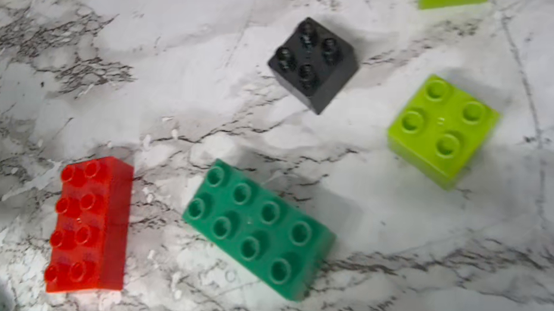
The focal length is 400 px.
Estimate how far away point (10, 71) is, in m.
0.306
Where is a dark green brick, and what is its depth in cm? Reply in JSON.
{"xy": [274, 239], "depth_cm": 17.0}
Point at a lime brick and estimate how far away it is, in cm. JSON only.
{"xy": [444, 123], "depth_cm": 16.3}
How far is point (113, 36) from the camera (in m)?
0.280
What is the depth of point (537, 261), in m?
0.152
